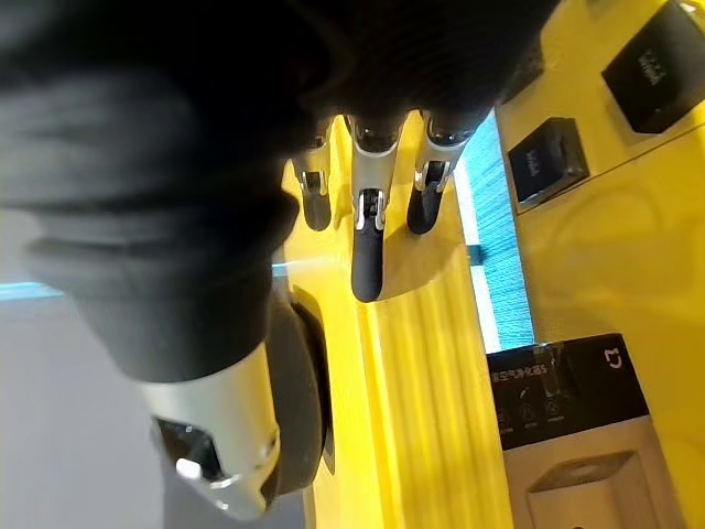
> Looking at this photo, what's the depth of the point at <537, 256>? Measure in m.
0.571
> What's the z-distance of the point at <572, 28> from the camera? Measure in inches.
18.4
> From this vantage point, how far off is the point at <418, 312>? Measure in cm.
15.0
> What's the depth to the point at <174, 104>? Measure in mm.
42
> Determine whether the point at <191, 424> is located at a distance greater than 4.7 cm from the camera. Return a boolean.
True
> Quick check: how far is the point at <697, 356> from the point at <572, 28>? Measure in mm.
464
